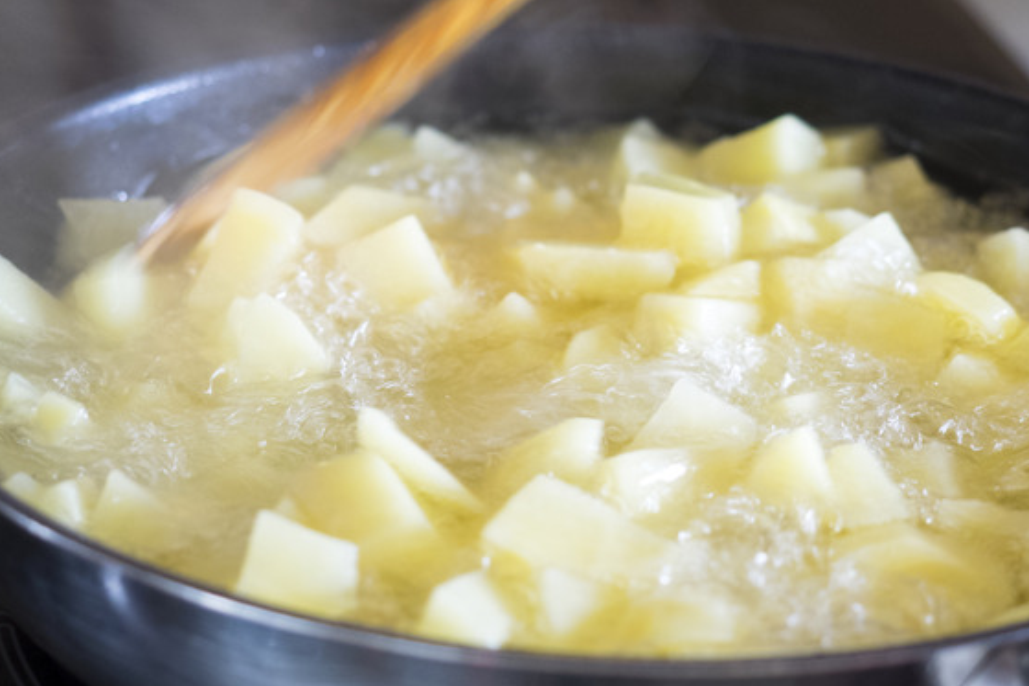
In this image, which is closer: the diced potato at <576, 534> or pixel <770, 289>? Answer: the diced potato at <576, 534>
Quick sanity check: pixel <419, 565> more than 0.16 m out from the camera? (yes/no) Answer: yes
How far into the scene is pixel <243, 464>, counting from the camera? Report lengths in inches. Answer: approx. 15.4 in
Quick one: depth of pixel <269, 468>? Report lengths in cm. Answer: approx. 39.1 cm
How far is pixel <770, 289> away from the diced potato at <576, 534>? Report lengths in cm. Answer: approx. 12.5 cm
